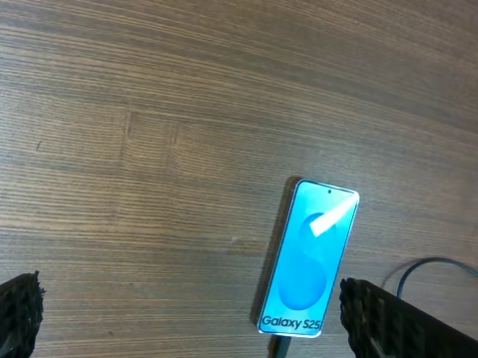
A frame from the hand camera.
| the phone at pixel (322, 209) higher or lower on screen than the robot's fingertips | higher |
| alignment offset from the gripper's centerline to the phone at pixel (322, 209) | 11.4 cm to the right / 8.3 cm down |
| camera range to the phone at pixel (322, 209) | 29.5 cm |
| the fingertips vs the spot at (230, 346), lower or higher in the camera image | higher |
